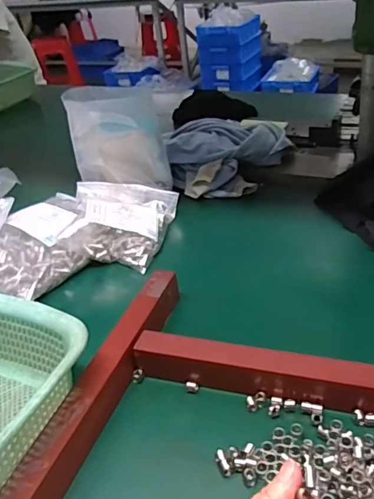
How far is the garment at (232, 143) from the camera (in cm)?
80.0
